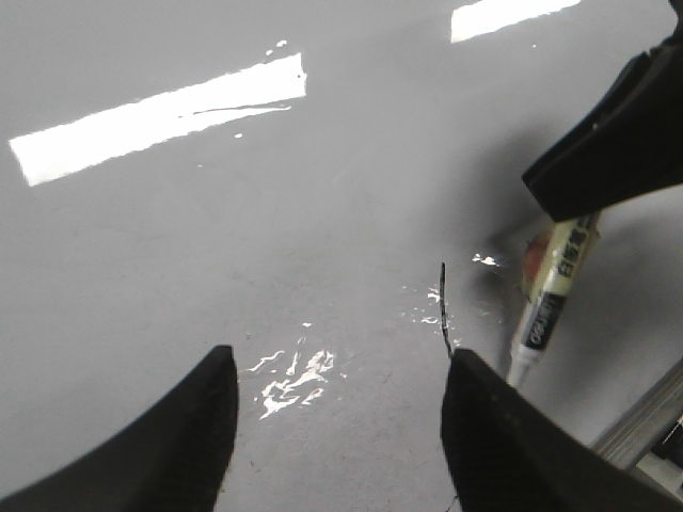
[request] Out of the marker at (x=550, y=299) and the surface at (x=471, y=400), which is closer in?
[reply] the surface at (x=471, y=400)
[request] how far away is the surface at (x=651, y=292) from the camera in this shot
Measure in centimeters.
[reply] 29.8 centimeters
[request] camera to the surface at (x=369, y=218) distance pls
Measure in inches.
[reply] 9.1 inches
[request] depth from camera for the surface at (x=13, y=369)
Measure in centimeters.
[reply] 16.9 centimeters
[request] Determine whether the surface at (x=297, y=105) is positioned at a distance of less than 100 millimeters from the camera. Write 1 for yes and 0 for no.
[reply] 0
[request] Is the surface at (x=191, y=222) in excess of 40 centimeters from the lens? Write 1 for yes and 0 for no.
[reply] 0
